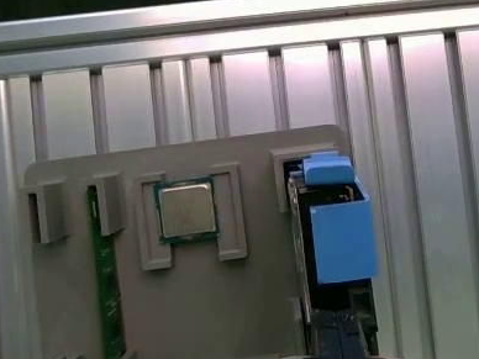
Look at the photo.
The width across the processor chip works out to 0.034 m.
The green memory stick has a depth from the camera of 0.290 m.
